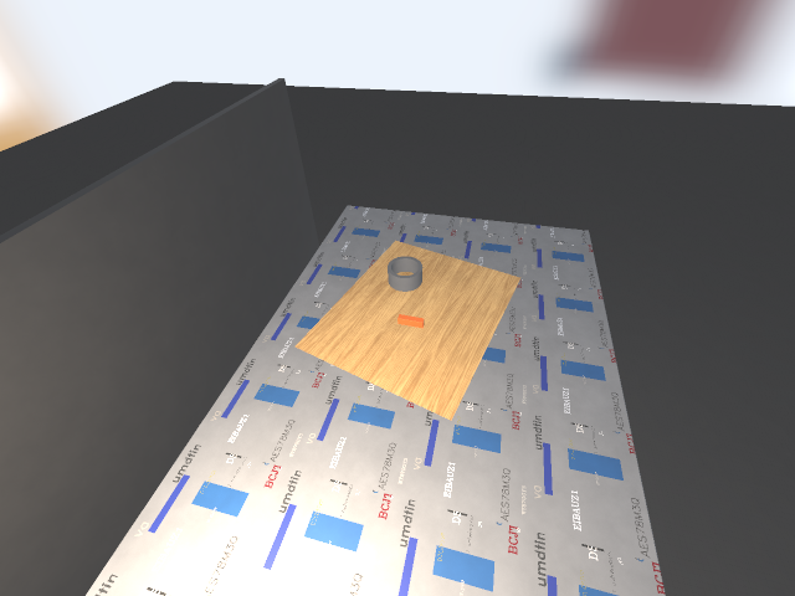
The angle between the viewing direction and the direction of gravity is 47 degrees.
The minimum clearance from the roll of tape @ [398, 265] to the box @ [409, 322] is 4 inches.
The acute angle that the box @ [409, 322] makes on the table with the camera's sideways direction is 15 degrees.
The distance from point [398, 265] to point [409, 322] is 8 inches.
